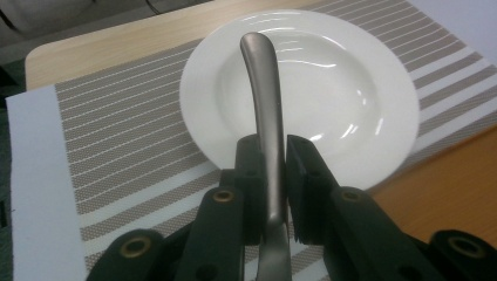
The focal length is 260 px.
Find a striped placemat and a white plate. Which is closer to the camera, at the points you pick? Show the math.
Striped placemat: pixel (143, 175), depth ≈ 22.0 cm
White plate: pixel (349, 100), depth ≈ 25.2 cm
Depths: 22.0 < 25.2
Answer: striped placemat
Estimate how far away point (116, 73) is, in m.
0.272
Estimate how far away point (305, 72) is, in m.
0.270
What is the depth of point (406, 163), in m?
0.223
